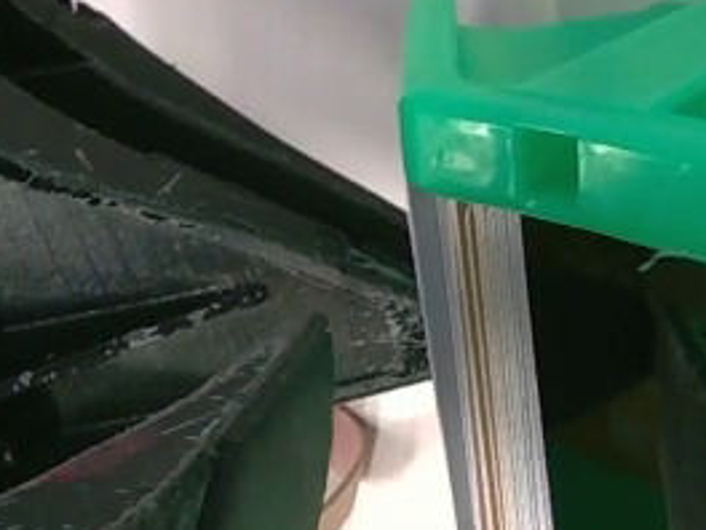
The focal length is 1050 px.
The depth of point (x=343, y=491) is 267 mm.
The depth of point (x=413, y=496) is 261 mm.
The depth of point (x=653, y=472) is 149 mm.
